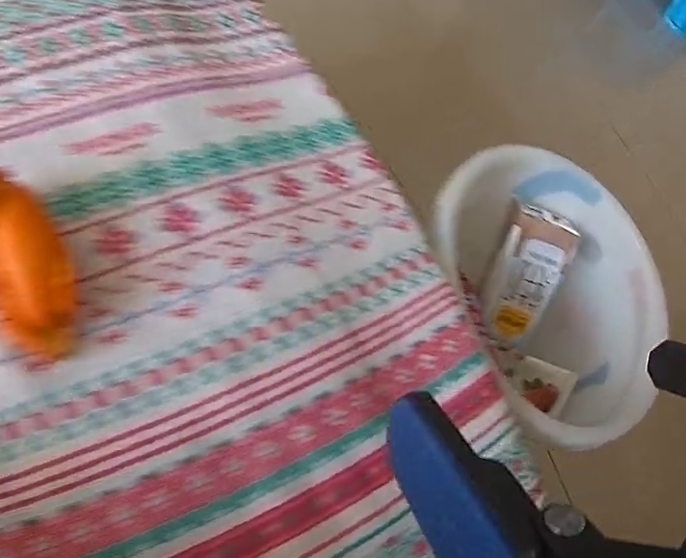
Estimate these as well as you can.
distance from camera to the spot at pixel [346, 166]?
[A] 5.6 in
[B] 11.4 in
[B]
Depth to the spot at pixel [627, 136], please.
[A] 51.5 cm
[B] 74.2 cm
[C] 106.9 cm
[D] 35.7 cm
[C]
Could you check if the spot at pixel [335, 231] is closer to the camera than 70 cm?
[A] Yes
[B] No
[A]
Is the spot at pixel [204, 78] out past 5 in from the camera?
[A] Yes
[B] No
[A]
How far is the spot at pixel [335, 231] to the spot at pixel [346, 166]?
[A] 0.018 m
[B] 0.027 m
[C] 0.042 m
[C]
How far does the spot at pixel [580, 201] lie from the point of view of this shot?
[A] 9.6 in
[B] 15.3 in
[B]
